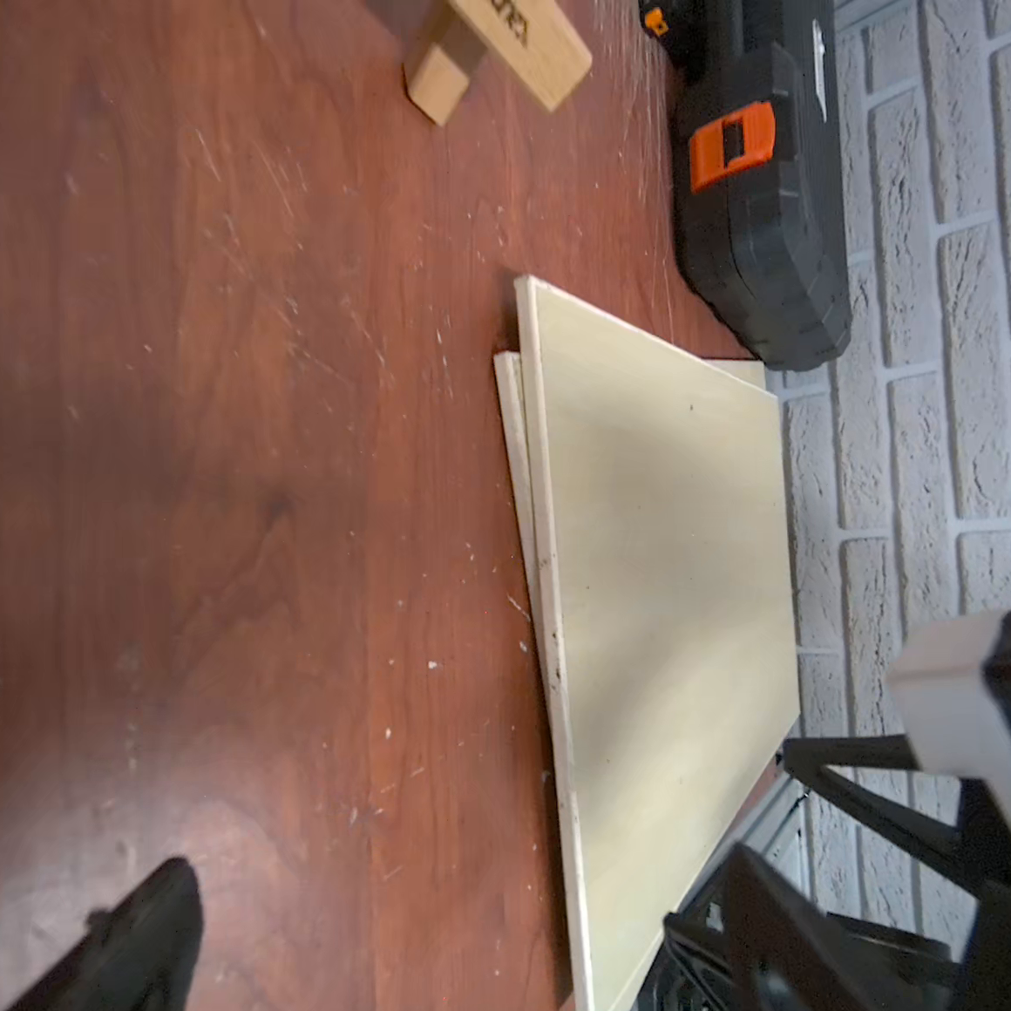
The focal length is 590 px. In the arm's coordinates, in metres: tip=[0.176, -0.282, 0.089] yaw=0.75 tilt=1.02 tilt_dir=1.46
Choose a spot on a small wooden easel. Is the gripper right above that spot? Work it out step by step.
Small wooden easel: at (439, 71)
Going straight down, the gripper lands at: (218, 785)
Error right in the picture ≈ 0.062 m
Error up in the picture ≈ 0.217 m
Picture right, in the arm's axes = (cos(yaw), sin(yaw)) = (cos(0.75), sin(0.75)) = (0.732, 0.682)
Picture up, in the arm's axes = (-sin(yaw), cos(yaw)) = (-0.682, 0.732)
Move = error right · picture right + error up · picture up = 0.062 · (0.732, 0.682) + 0.217 · (-0.682, 0.732) = (-0.103, 0.201) m
Goal = tip + move = (0.176, -0.282) + (-0.103, 0.201) = (0.073, -0.081) m
Length of the move = √((-0.103)² + 0.201²) = 0.226 m
Lined up (within 0.02 m)? 0.226 ≥ 0.02, so no
